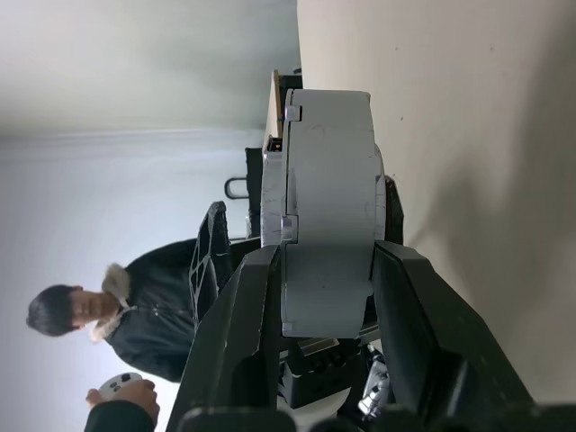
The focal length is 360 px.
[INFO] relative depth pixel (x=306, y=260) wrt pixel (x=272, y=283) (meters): 0.021
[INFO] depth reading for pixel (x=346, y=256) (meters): 0.096
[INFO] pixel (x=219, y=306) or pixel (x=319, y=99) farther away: pixel (x=319, y=99)
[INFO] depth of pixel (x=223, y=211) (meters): 0.125
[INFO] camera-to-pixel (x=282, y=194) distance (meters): 0.096
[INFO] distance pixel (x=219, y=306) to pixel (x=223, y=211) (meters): 0.059
